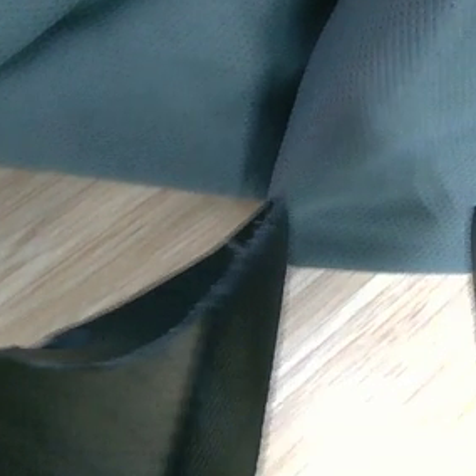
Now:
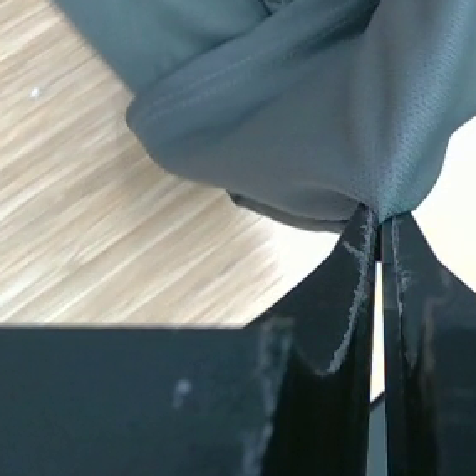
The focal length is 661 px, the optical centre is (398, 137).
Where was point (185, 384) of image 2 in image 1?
on the gripper
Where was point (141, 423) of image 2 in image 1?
on the gripper
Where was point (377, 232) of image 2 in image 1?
on the gripper
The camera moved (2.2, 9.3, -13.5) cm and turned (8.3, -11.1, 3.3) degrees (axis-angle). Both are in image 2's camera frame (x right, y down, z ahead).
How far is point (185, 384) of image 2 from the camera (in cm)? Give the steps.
In image 1: it moves with the camera, so can't triangulate
Depth by eye: about 3.2 cm
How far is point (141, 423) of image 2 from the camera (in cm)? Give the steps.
In image 1: it moves with the camera, so can't triangulate
Depth by eye: about 3.1 cm
